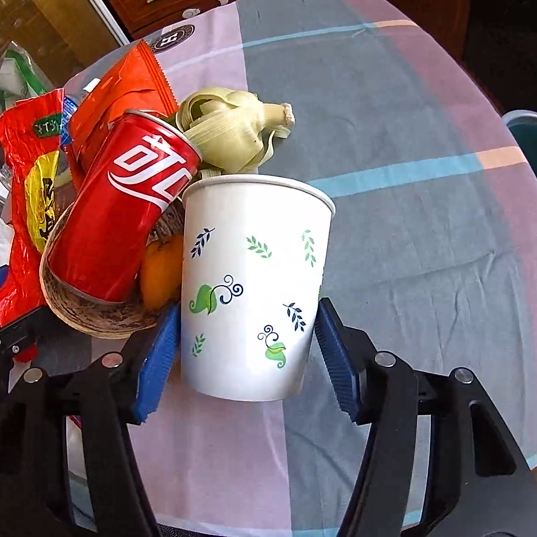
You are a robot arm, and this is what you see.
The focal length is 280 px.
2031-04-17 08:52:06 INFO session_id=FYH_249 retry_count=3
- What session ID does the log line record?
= The session ID recorded is FYH_249.
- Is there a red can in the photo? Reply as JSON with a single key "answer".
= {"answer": "yes"}
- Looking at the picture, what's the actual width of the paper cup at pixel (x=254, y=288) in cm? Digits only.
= 5.4
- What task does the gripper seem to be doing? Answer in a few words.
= Grasping a paper cup
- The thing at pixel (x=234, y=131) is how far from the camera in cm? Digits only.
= 14.8
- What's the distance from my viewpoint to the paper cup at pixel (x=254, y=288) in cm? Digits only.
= 9.5
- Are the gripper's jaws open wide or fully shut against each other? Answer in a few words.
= Open wide
